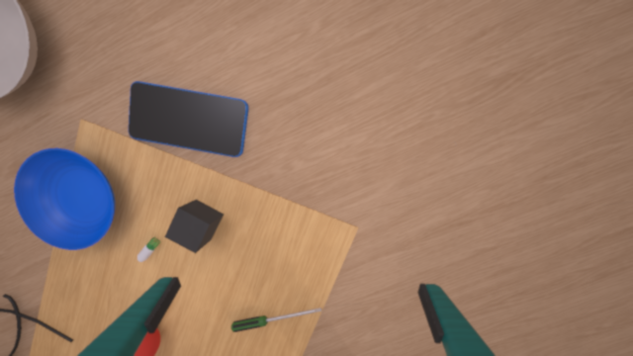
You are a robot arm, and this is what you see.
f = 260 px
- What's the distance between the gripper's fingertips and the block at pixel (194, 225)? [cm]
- 27.9 centimeters from the fingertips.
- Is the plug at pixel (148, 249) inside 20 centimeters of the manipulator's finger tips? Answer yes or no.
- no
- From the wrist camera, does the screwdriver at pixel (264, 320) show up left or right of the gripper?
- Left, I think.
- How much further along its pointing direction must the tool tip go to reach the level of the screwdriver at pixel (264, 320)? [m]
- 0.166 meters from the fingertips.
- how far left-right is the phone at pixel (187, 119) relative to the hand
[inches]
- Roughly 6.9 inches left.
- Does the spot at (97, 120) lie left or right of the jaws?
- Should be left.
